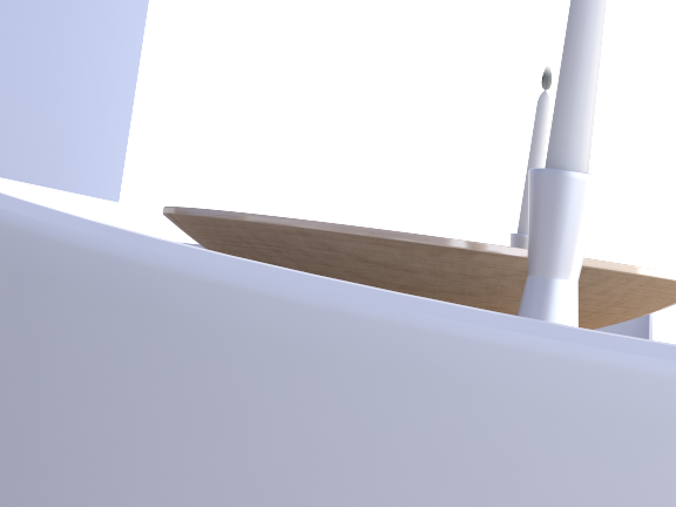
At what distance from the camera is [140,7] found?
11.8ft

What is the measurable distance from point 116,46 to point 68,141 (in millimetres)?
440

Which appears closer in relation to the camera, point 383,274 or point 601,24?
point 601,24

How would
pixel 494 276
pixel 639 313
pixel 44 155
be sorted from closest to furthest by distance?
pixel 494 276
pixel 639 313
pixel 44 155

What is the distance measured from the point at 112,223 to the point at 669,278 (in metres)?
1.79

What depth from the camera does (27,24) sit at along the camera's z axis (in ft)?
9.29

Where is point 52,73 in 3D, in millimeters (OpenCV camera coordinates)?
(-820, -519, 3020)

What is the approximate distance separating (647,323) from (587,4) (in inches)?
44.5

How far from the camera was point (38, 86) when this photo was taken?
2.95 metres

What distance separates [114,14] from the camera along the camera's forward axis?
11.1 feet

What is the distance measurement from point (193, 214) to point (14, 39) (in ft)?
7.09

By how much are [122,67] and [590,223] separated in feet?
10.3

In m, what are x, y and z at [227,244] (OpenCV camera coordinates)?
(-0.09, -0.01, 0.83)

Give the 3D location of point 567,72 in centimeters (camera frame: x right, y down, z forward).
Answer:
(13, -10, 56)

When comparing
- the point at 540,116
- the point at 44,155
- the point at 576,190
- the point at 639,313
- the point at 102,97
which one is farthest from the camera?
the point at 102,97

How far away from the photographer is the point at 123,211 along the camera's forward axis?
2.45 metres

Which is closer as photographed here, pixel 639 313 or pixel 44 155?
pixel 639 313

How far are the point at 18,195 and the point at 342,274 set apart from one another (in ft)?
4.22

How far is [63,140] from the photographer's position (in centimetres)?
316

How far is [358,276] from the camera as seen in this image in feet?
2.53

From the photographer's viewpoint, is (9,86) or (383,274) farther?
(9,86)

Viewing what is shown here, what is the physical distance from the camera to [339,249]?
74 centimetres

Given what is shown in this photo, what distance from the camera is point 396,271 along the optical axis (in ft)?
2.46
